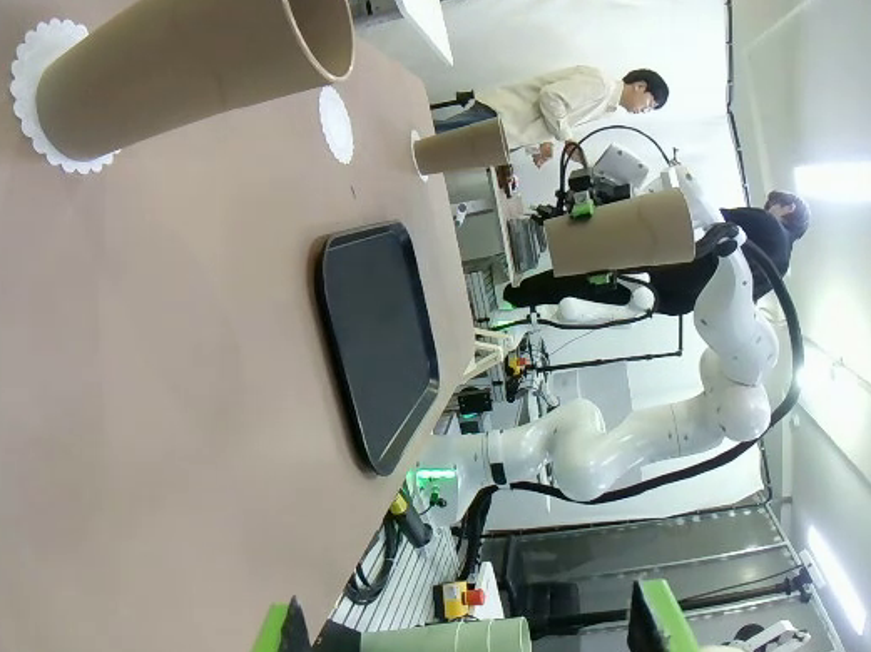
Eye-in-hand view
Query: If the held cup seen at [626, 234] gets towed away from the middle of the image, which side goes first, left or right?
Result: Right.
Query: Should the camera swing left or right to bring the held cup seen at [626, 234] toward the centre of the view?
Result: Right.
